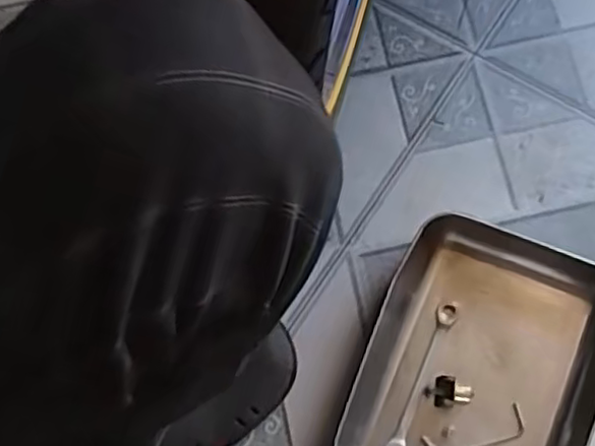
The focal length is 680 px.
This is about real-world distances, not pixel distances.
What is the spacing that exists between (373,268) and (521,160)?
0.19m

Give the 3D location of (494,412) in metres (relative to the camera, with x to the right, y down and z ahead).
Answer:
(0.178, 0.171, 0.590)

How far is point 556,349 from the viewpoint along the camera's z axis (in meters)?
0.60

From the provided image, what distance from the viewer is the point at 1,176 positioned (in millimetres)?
232

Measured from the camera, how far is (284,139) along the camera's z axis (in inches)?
9.90

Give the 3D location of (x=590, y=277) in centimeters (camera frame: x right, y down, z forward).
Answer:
(26.5, 4.9, 58.5)

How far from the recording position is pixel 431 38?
72.2 cm

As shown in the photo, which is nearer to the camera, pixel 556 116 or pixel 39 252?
pixel 39 252

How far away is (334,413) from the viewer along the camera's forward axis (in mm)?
614

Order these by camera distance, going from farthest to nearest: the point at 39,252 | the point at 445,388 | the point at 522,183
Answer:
1. the point at 522,183
2. the point at 445,388
3. the point at 39,252

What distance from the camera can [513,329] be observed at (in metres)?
0.61

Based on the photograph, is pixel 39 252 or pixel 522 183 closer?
pixel 39 252

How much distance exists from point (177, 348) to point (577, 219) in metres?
0.48

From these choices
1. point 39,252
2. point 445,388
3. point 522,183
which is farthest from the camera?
point 522,183

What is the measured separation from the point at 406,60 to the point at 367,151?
4.38 inches

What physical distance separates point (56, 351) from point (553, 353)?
1.555 feet

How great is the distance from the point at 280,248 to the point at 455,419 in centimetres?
39.9

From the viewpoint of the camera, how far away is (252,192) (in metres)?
0.25

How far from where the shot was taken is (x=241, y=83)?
0.24 m

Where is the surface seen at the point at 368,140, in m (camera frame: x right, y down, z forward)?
(0.075, -0.083, 0.697)

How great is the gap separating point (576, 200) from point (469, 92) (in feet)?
0.51

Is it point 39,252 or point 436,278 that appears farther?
point 436,278

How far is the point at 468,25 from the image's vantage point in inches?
28.27
